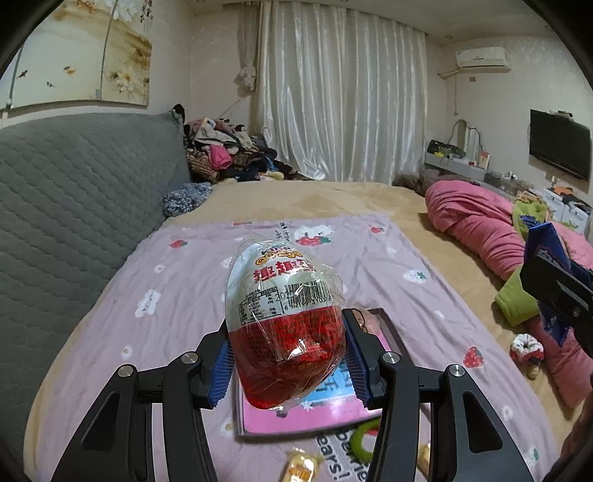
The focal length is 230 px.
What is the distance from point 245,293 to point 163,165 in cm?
132.5

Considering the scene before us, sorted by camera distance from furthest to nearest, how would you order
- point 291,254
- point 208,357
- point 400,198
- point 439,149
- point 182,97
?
point 439,149 > point 182,97 > point 400,198 > point 291,254 > point 208,357

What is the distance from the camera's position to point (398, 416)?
0.049m

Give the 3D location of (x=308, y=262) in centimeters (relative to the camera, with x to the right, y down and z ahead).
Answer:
(0.7, 0.4, 9.7)

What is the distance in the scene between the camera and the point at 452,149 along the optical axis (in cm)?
236.5

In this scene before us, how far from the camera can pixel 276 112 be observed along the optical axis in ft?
6.953

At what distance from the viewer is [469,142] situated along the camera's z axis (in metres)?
2.364

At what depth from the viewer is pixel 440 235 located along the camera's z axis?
850 millimetres

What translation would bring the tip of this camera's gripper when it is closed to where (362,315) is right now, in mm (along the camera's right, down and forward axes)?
(133, 82, 282)

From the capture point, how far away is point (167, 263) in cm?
63.0

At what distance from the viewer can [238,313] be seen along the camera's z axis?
0.285 ft

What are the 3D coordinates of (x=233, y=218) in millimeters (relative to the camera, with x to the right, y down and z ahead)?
(-258, -151, 963)

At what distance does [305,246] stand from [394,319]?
1.219 feet

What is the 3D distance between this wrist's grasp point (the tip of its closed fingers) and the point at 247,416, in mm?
284

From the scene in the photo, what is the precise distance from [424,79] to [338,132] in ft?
5.266

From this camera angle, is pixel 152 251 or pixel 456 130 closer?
pixel 152 251

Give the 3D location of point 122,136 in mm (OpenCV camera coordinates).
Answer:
(-758, -522, 705)

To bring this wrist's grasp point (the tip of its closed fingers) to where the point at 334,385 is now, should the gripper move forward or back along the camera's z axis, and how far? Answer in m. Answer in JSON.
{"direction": "forward", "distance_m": 0.215}

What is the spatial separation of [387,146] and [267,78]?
1667 mm

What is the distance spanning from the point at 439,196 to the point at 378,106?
2107mm

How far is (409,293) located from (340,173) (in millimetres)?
2276

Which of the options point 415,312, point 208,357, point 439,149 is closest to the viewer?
point 208,357

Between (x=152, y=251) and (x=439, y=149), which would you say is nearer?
(x=152, y=251)

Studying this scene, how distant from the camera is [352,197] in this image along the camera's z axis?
1.249m

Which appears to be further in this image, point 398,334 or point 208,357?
point 398,334

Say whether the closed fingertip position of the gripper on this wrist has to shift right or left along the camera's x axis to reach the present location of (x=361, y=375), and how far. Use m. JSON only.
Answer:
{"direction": "right", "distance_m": 0.026}

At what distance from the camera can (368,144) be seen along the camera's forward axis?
7.988 feet
